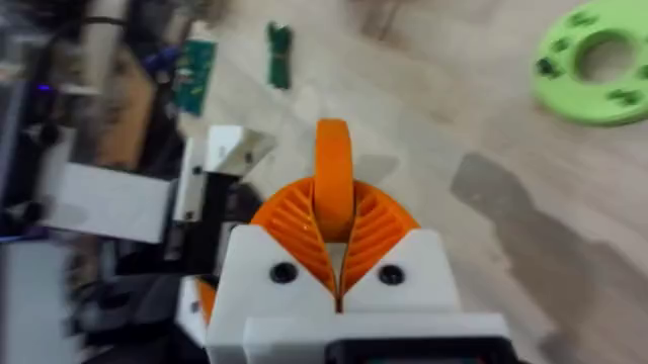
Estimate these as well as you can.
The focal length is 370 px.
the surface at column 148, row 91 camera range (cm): 149
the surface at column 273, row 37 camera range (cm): 56
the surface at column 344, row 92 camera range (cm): 46
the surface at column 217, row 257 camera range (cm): 34
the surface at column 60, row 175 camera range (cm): 30
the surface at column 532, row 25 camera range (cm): 31
